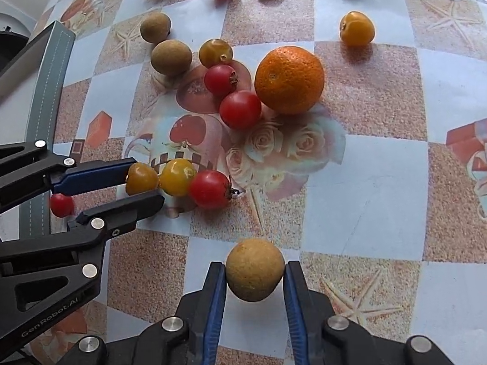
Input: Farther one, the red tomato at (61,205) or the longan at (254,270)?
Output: red tomato
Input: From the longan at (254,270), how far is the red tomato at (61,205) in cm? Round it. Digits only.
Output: 17
